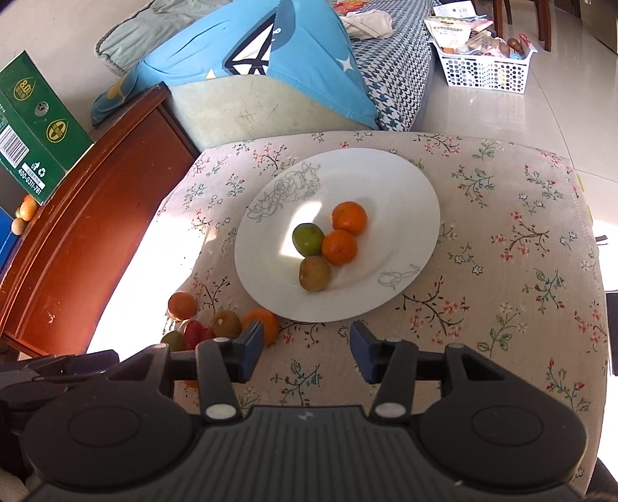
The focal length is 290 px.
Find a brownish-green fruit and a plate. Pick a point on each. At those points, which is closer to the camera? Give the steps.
Brownish-green fruit: at (314, 274), depth ~ 23.1 cm
Plate: at (396, 194), depth ~ 26.8 cm
Depths: 23.1 < 26.8
Closer to the camera: brownish-green fruit
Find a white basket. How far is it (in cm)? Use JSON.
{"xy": [481, 72], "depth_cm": 77.5}
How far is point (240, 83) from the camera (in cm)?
34.1
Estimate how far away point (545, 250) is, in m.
0.187
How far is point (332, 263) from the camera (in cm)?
24.1
